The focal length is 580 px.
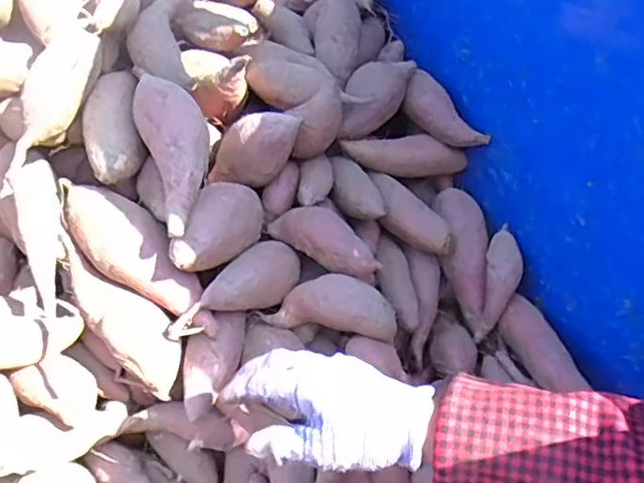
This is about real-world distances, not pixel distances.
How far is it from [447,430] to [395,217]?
1.082ft

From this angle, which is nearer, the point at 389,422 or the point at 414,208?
the point at 389,422

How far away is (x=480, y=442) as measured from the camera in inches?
13.76

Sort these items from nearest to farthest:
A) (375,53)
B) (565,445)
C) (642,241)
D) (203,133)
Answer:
(565,445) → (642,241) → (203,133) → (375,53)

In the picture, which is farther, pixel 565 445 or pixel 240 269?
pixel 240 269

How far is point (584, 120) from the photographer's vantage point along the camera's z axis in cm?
52.5

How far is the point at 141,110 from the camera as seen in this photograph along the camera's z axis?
0.572 m

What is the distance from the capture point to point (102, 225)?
22.64 inches

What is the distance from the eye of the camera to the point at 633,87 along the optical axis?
1.536 ft

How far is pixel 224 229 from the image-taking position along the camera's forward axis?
0.554 metres

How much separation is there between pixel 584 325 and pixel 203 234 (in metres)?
0.401

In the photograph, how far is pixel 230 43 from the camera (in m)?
0.686

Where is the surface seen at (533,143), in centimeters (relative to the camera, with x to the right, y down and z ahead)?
(22.4, -10.4, 60.3)

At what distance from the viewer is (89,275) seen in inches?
22.93

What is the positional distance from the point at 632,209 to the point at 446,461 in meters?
0.296

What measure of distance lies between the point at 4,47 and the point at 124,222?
0.896ft

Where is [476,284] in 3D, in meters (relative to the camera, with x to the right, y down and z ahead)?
(0.178, 0.049, 0.657)

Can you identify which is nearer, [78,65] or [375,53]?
[78,65]

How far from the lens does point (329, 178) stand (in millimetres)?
667

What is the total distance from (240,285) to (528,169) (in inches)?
13.09

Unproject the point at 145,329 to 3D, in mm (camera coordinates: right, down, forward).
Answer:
(-171, 86, 569)

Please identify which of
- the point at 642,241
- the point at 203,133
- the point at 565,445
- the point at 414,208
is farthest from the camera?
the point at 414,208

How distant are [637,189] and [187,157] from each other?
1.329 feet
